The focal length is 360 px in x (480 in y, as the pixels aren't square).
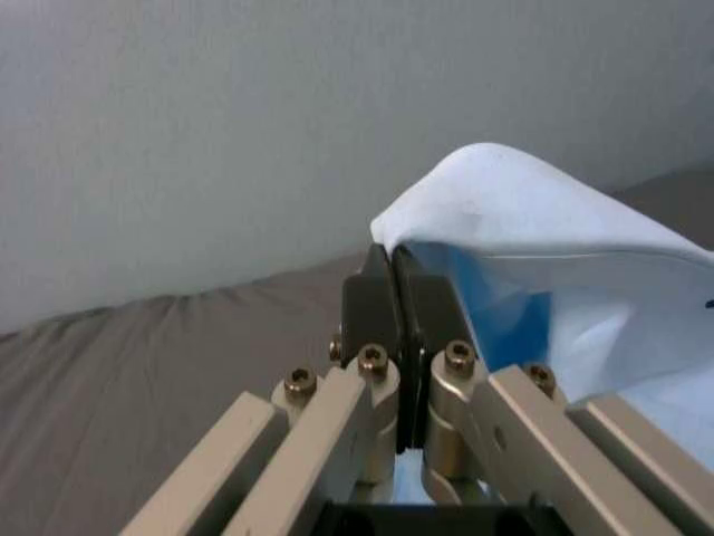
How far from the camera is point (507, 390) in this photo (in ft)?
0.250

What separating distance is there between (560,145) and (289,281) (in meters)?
0.425

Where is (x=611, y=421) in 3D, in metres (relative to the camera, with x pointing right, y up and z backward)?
(0.050, -0.022, -0.070)

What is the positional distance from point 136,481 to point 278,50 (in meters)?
0.412

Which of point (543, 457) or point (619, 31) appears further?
point (619, 31)

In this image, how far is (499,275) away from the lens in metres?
0.154

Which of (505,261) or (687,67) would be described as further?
(687,67)

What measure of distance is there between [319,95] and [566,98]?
0.330 m

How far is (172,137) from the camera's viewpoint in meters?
0.488

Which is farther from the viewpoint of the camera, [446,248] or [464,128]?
[464,128]

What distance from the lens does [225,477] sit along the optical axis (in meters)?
0.065

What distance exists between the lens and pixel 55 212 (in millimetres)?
531

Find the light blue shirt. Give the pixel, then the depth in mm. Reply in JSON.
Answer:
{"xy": [536, 223], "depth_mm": 147}

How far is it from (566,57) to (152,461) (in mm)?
626

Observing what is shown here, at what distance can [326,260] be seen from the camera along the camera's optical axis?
22.93 inches

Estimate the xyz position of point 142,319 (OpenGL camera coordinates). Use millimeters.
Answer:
(-332, -59, -569)

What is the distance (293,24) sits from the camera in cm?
43.3

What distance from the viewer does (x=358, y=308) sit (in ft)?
0.362
